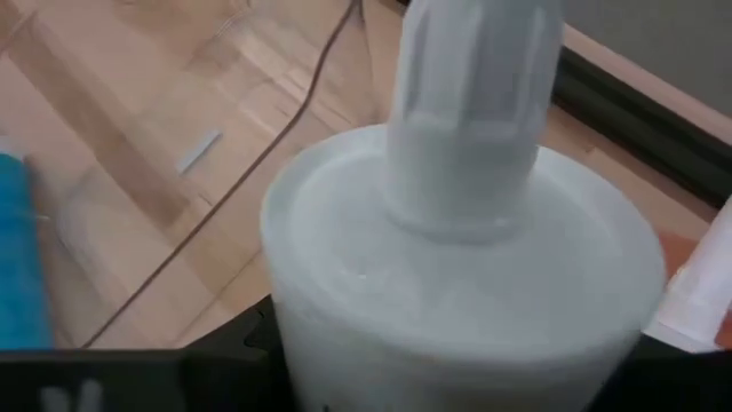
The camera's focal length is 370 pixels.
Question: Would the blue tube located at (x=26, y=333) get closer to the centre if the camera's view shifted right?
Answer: no

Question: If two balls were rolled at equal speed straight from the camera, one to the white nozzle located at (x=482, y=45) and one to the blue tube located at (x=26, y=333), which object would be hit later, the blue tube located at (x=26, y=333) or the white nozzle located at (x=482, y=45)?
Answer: the blue tube

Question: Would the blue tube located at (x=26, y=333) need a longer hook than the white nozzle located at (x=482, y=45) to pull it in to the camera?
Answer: yes

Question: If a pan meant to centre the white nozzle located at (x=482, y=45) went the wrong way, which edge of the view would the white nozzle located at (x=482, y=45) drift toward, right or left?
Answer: right

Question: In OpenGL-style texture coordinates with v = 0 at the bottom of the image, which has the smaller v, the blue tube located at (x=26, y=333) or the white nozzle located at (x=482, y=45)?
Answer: the blue tube

